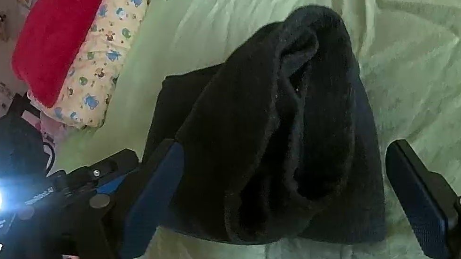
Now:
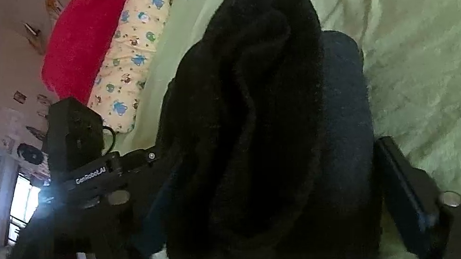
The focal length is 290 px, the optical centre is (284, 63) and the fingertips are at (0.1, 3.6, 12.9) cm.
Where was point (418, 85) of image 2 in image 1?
[408, 91]
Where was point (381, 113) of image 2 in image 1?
[378, 111]
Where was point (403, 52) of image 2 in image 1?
[394, 66]
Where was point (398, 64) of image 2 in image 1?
[390, 75]
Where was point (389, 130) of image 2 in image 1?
[384, 122]
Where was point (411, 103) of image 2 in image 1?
[401, 104]
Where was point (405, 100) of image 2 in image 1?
[397, 101]
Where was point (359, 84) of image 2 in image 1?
[362, 89]
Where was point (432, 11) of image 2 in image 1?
[418, 37]
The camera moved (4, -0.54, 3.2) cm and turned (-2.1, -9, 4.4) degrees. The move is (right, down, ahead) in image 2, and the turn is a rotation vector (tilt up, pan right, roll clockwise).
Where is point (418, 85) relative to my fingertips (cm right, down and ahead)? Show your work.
Same point in image 1: (408, 91)
Lens distortion: significant, but it mostly cancels in the depth
Without the rotation = (408, 91) rotated by (2.1, 9, -4.4) degrees = (467, 70)
Shift in x = 467 - 418 = 49 px
Pixels from centre = 467 - 284 = 183 px
Depth = (focal length * move right - pixels from centre * move ahead) / shift = (290 * 4 - 183 * 3.2) / 49 = (1160 - 585.6) / 49 = 574.4 / 49 = 11.7 cm
Right of the camera: about 5.9 cm
Down from the camera: about 1.0 cm
Offset = (right, down, depth) - fingertips = (5.9, 1.0, 11.7) - (0.1, 3.6, 12.9) = (5.8, -2.6, -1.2) cm
Would closing now pinch that exact spot? no
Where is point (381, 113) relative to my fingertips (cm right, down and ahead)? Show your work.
Same point in image 1: (378, 111)
Lens distortion: small
Without the rotation = (378, 111) rotated by (2.1, 9, -4.4) degrees = (434, 93)
Shift in x = 434 - 381 = 53 px
Pixels from centre = 434 - 284 = 150 px
Depth = (focal length * move right - pixels from centre * move ahead) / shift = (290 * 4 - 150 * 3.2) / 53 = (1160 - 480) / 53 = 680 / 53 = 12.8 cm
Right of the camera: about 4.5 cm
Down from the camera: about 2.3 cm
Offset = (right, down, depth) - fingertips = (4.5, 2.3, 12.8) - (0.1, 3.6, 12.9) = (4.4, -1.3, -0.1) cm
Would closing now pinch that exact spot? maybe
